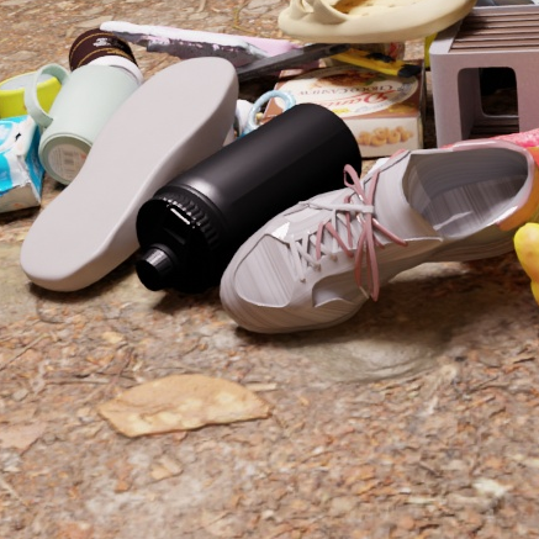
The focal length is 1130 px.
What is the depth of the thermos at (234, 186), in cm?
86.4
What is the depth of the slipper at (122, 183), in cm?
94.6
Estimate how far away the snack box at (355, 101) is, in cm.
106.1
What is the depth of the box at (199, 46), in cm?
119.0
